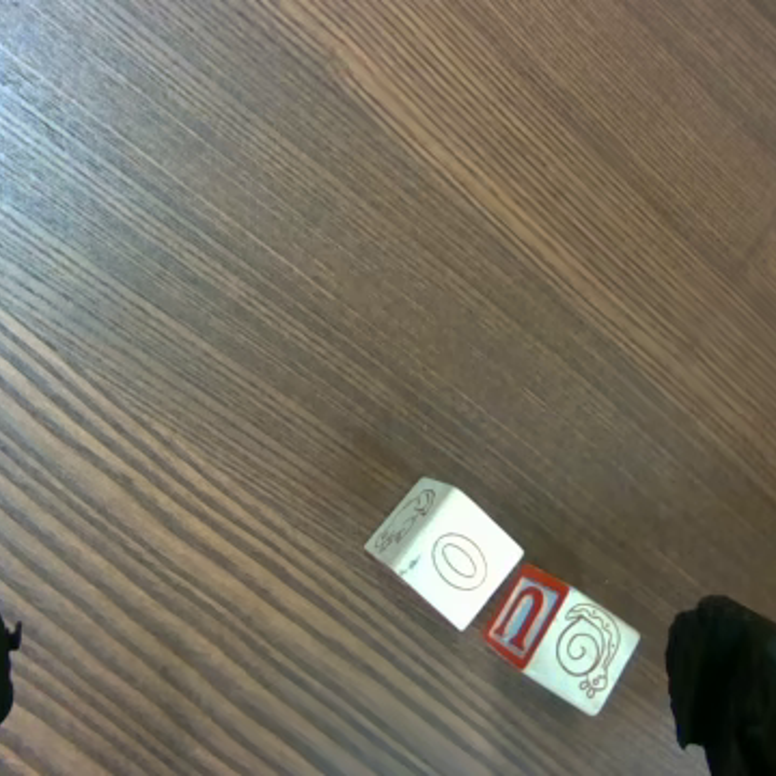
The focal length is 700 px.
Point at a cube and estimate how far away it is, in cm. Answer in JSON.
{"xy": [438, 539], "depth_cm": 19.8}
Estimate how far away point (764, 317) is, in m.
0.27
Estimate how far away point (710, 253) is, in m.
0.26
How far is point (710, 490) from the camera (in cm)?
25.8
